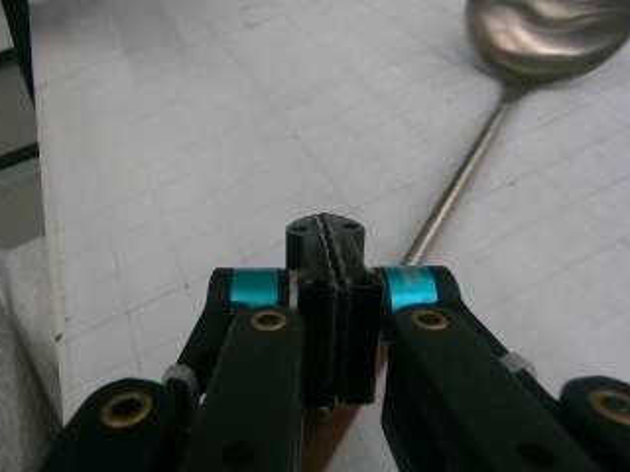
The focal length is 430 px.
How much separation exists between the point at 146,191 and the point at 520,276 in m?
0.155

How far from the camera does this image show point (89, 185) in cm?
19.9

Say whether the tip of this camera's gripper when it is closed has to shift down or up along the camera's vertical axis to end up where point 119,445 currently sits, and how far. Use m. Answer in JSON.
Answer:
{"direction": "down", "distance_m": 0.018}

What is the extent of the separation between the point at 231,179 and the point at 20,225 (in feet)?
3.822

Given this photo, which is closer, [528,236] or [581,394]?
[581,394]

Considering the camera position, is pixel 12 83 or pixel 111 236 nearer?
pixel 111 236

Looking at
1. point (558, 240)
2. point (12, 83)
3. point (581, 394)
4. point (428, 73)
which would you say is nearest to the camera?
point (581, 394)

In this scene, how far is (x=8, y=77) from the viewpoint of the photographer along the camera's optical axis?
1600 mm

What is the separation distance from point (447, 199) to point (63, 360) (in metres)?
0.153

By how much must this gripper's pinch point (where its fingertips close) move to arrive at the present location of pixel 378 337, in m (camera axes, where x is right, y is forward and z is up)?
(0.012, -0.037, -0.011)

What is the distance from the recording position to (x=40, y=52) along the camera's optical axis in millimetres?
293

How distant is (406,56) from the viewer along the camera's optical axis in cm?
23.4

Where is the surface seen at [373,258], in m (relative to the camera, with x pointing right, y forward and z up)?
(0.020, 0.156, -0.008)

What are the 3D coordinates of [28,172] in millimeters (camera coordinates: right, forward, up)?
(-860, 1207, 193)

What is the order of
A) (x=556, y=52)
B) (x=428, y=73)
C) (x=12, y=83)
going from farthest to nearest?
(x=12, y=83)
(x=428, y=73)
(x=556, y=52)

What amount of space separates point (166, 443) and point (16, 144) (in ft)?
5.307

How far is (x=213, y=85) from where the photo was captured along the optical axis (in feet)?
0.782

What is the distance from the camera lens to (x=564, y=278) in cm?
14.4

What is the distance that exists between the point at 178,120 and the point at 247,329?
0.609 feet

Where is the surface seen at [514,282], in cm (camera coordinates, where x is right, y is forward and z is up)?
(6.4, 14.5, -1.5)

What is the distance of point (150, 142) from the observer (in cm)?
21.3

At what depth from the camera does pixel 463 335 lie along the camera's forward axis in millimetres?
64

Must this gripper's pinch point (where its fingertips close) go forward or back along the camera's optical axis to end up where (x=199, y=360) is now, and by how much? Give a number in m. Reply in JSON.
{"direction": "back", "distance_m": 0.043}

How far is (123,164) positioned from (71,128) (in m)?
0.054

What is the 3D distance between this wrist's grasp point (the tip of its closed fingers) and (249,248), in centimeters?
5.8

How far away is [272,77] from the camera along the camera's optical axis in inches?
9.29

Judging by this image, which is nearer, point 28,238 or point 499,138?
point 499,138
